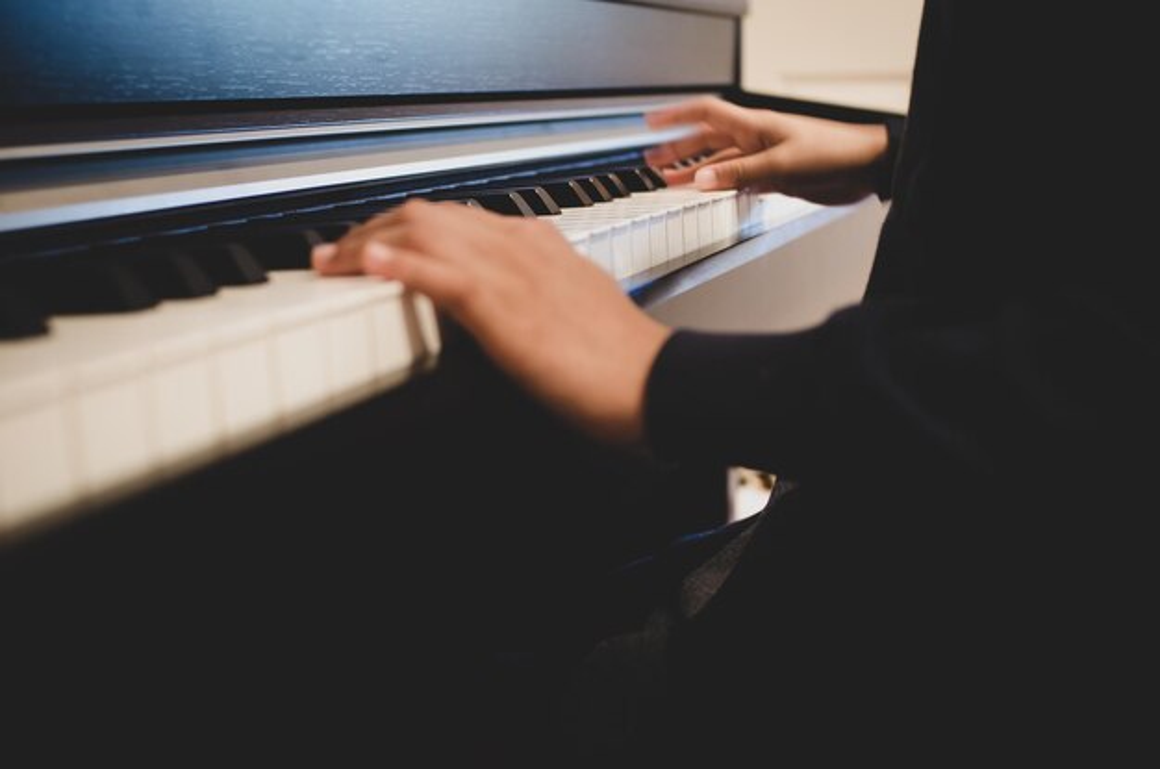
Now find how far the white piano key located at (x=184, y=414) is from the black piano key located at (x=88, y=288). Use metres. Round it. Format: JSON
Answer:
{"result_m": 0.06}
